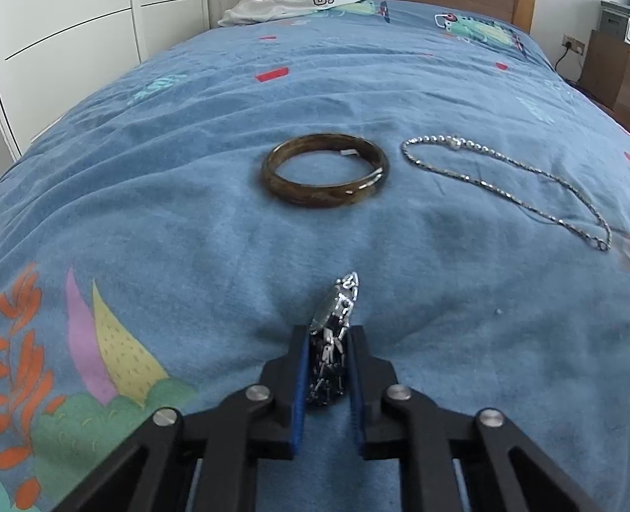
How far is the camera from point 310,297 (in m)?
0.122

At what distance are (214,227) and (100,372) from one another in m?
0.090

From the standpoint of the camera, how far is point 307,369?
9.7 centimetres

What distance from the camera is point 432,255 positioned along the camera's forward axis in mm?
134

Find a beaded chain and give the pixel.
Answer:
[333,343]

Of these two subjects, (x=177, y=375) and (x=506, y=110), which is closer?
(x=177, y=375)

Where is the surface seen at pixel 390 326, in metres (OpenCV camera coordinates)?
(0.029, 0.027, 0.114)

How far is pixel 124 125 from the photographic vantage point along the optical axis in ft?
0.804

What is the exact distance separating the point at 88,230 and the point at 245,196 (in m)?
0.106

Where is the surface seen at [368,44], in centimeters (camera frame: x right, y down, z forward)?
(9.8, -40.8, 47.9)

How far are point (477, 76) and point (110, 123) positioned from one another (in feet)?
1.710

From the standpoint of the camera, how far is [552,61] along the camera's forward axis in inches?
42.15

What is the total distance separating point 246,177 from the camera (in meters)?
0.171

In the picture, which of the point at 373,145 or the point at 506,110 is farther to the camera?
the point at 506,110

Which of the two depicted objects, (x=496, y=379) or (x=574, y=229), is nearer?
(x=496, y=379)

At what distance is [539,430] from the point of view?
8.0 cm

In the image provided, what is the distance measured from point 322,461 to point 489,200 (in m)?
0.160

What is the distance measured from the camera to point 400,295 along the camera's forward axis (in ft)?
0.400
